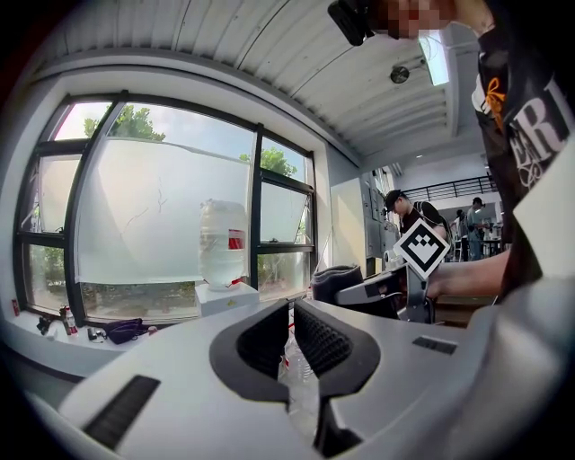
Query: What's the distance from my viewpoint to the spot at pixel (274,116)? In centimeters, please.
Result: It's about 135.6 centimeters away.
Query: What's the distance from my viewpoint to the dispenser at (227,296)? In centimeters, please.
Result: It's about 57.9 centimeters away.
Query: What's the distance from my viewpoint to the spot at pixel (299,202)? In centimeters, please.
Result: It's about 185.7 centimeters away.
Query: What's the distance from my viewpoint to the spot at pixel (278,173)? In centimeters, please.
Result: It's about 158.0 centimeters away.
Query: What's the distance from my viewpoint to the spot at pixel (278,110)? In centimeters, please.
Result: It's about 132.8 centimeters away.
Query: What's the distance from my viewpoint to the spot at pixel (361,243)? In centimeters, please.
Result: It's about 140.7 centimeters away.
